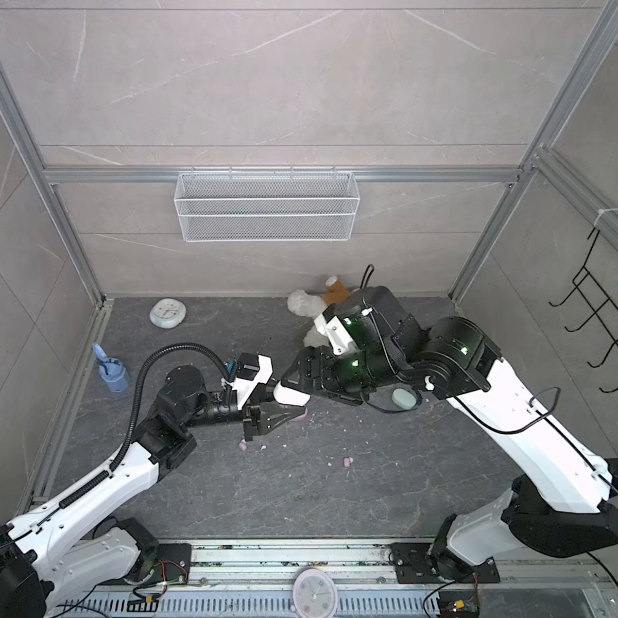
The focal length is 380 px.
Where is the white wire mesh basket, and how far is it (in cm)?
(207, 213), 95.6 cm
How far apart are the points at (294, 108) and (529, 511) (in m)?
0.841
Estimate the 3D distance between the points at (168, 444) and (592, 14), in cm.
110.0
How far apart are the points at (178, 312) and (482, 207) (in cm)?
91.8
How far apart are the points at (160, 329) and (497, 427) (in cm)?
92.5
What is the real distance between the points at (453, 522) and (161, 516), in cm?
58.1
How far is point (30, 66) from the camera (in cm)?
76.9
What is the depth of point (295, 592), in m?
0.696
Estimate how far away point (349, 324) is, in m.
0.457
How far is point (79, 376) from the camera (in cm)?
107.0
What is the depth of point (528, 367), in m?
0.969
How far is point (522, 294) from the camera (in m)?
0.991
